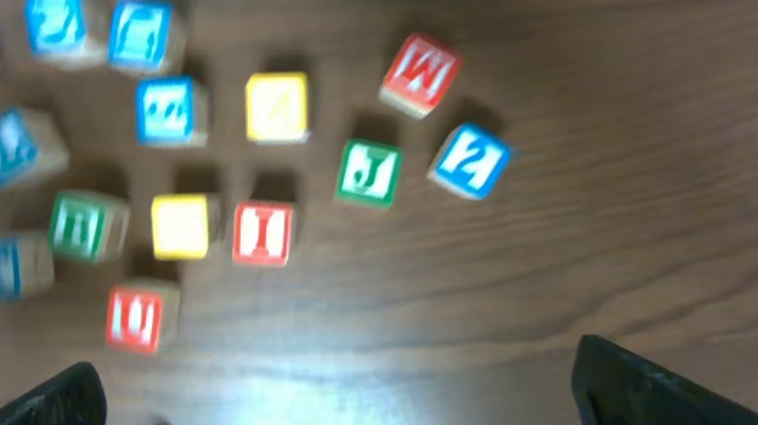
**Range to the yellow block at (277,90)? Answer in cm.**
24.4

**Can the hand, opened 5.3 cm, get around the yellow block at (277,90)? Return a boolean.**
True

